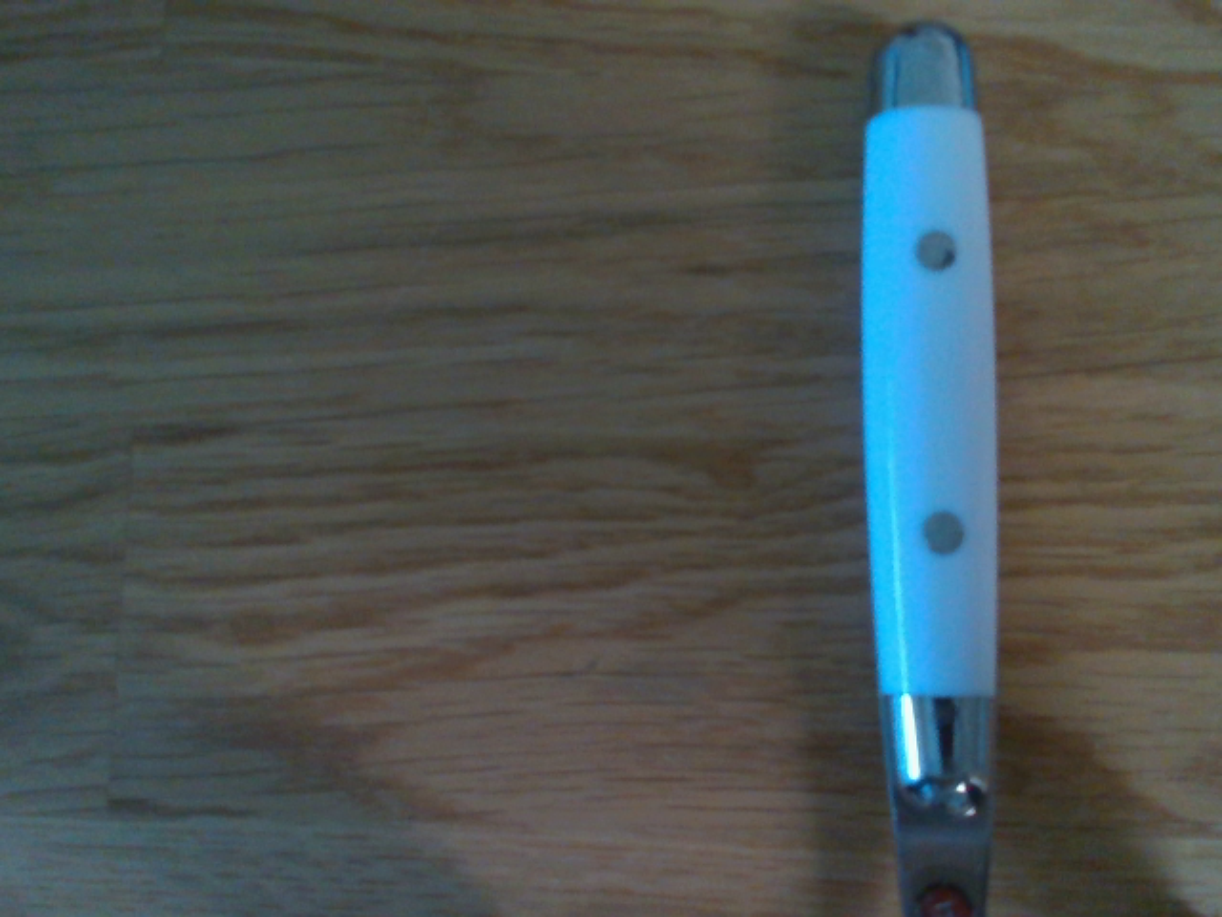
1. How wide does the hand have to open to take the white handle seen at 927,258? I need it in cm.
1.5cm
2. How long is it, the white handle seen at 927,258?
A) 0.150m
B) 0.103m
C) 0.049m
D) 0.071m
D
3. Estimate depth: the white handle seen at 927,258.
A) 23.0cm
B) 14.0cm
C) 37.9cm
B
